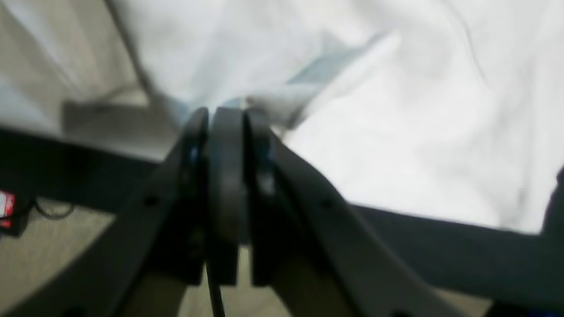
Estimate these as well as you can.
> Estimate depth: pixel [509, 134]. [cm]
Approx. 20.0 cm
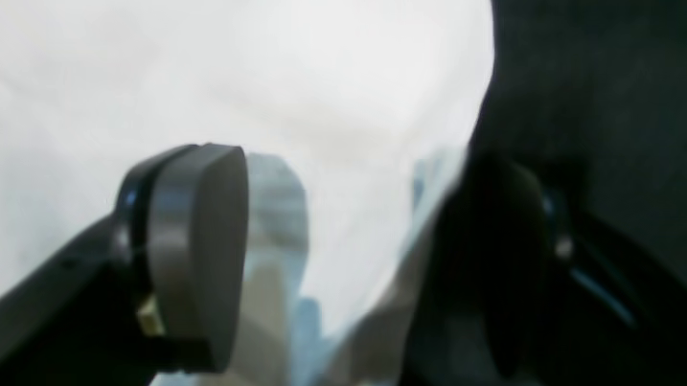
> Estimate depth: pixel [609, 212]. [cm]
Approx. 12.6 cm
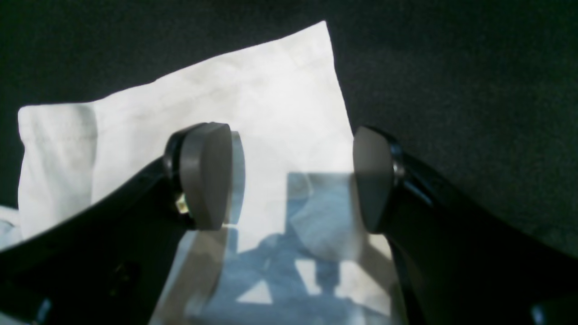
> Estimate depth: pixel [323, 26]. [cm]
Approx. 11.5 cm
